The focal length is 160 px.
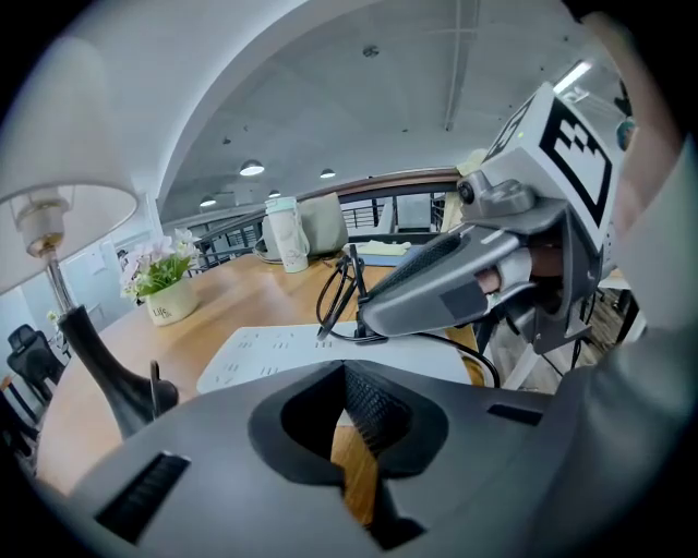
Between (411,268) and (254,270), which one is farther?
(254,270)

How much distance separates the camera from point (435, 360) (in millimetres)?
109

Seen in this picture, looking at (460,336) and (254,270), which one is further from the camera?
(254,270)

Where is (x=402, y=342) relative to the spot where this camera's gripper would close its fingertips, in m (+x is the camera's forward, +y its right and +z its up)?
(0.021, 0.040, 0.000)

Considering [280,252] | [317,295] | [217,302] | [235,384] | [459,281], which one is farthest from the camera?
[280,252]

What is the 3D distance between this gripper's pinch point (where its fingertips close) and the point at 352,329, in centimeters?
4.9

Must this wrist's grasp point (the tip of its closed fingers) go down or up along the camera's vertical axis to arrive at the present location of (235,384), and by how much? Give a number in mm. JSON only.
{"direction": "down", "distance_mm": 32}

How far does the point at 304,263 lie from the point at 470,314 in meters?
0.40

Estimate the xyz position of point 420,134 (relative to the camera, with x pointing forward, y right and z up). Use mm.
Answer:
(3165, 1892, 3724)

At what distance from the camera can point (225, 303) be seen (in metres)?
0.31

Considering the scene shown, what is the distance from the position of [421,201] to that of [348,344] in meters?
5.58

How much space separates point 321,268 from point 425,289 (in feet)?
1.18

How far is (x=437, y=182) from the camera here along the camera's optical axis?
0.44 m

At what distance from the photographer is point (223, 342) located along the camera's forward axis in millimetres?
196

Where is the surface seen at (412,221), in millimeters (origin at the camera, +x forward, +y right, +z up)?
(4787, 2085, 1831)

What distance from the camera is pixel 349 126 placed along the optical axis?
3133mm

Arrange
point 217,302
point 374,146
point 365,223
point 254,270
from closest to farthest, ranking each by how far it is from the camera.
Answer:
point 217,302 → point 254,270 → point 374,146 → point 365,223

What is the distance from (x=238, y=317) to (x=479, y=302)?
31.9 centimetres

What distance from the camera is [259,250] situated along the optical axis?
0.59 m

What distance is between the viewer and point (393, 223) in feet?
16.26

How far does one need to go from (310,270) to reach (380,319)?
34.0cm

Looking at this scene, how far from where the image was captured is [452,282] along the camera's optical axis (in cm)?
7.2

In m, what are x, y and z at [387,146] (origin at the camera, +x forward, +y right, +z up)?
(3.743, 1.146, 3.705)

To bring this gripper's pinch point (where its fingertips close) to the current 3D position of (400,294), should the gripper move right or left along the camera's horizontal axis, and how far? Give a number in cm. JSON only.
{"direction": "right", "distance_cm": 2.4}

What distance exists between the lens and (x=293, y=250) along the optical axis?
0.40 metres

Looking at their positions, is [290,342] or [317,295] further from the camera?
[317,295]

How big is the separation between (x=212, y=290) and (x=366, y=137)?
5.04 meters
